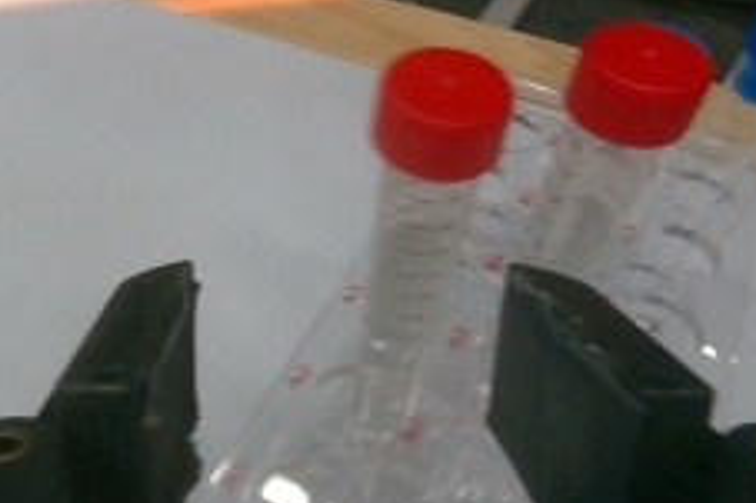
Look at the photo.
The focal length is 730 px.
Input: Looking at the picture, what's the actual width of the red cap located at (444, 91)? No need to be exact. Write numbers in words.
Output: nineteen millimetres
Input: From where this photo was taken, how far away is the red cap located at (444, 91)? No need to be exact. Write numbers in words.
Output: one hundred eight millimetres
